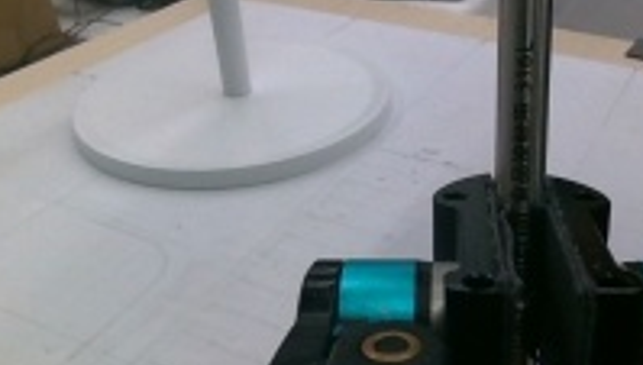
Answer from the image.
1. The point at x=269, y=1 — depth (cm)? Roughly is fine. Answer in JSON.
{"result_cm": 71}
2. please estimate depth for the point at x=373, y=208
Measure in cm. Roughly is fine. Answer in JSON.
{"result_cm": 39}
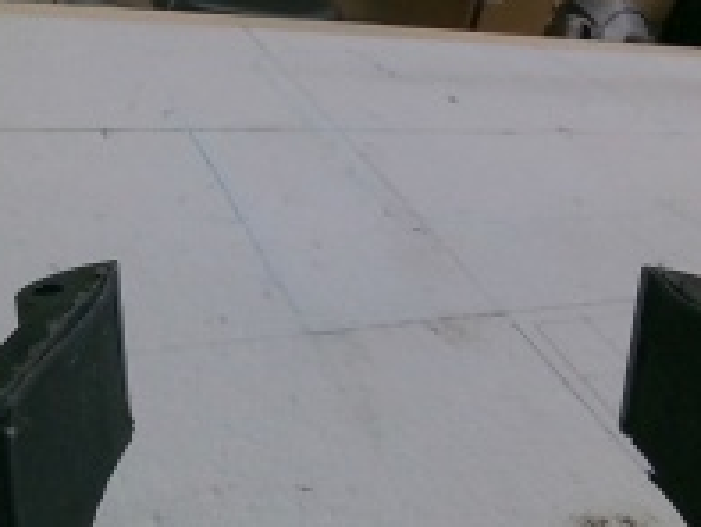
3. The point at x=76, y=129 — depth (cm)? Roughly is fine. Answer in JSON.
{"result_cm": 29}
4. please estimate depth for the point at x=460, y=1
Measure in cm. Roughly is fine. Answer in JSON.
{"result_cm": 229}
